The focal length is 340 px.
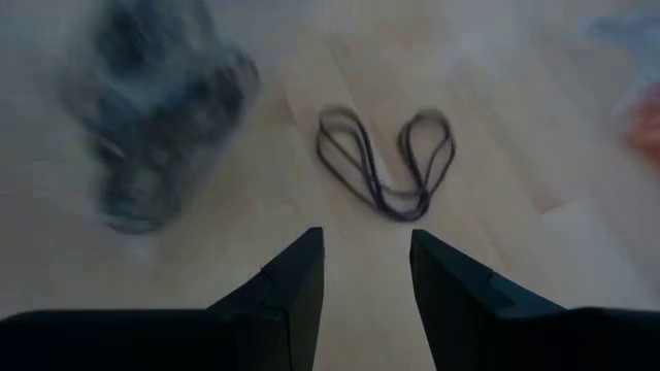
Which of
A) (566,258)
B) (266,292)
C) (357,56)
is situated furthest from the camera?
(357,56)

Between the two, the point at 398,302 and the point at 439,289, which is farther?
the point at 398,302

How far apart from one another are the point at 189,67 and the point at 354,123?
111 millimetres

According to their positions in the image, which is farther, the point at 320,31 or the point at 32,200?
the point at 320,31

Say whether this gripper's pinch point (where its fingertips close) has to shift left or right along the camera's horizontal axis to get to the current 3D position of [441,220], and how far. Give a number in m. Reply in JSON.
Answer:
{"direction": "right", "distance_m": 0.054}

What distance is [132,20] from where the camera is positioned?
21.8cm

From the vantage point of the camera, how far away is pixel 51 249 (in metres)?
0.16

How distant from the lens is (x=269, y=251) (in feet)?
0.58

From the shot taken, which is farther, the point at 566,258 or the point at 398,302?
the point at 566,258

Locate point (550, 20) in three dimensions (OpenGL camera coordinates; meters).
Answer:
(0.191, 0.148, -0.293)

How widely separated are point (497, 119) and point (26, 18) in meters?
0.31

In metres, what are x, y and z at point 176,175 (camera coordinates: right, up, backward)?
(-0.086, 0.007, -0.183)

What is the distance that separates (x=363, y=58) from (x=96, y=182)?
18.3 cm

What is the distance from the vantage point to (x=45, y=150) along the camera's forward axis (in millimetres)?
176

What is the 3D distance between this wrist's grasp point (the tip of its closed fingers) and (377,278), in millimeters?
79

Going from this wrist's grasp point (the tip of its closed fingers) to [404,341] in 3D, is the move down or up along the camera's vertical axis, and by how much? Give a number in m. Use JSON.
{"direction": "down", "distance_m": 0.060}

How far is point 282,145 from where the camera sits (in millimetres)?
201

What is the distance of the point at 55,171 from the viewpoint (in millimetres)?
173

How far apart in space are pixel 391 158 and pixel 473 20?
15.8 centimetres

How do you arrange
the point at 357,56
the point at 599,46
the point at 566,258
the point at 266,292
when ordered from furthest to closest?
the point at 599,46, the point at 357,56, the point at 566,258, the point at 266,292

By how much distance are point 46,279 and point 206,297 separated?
7.3 centimetres

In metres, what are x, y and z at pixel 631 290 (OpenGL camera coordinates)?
(0.183, -0.063, -0.204)

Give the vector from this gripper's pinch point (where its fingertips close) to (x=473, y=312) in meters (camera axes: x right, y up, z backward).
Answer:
(0.016, -0.005, 0.046)

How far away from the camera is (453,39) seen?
261 millimetres

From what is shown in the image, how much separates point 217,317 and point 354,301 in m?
0.15

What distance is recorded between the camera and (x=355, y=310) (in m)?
0.17

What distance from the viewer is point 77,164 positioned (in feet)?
0.58
